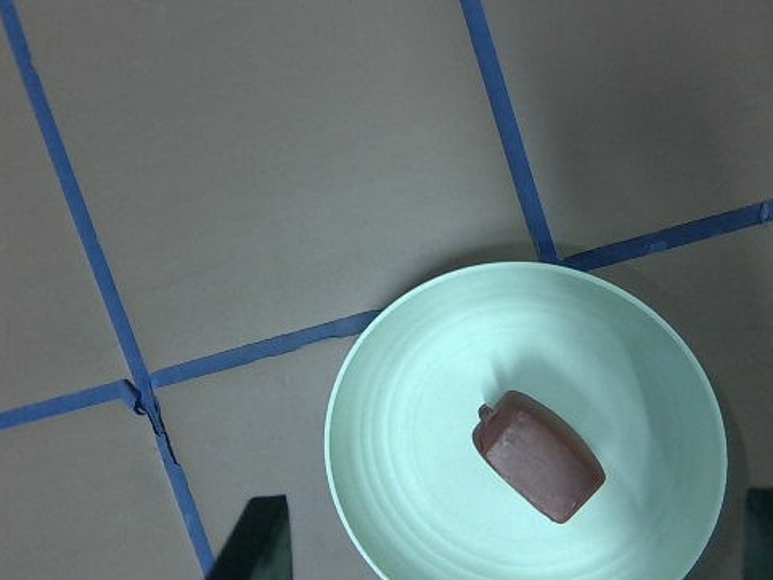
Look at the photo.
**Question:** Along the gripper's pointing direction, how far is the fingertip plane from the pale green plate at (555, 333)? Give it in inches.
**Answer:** ~8.6 inches

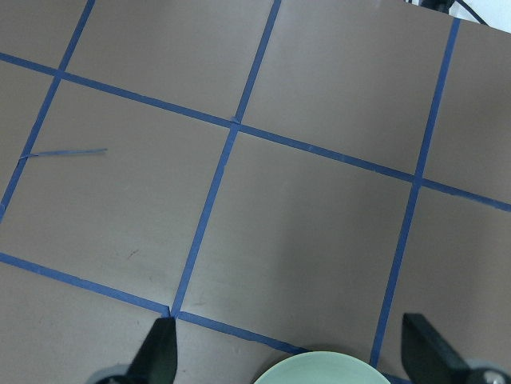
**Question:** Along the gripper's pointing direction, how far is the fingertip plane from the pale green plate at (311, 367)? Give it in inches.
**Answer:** ~9.4 inches

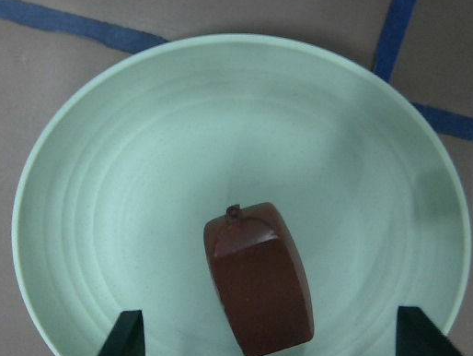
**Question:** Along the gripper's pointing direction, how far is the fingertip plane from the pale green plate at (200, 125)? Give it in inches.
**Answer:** ~1.4 inches

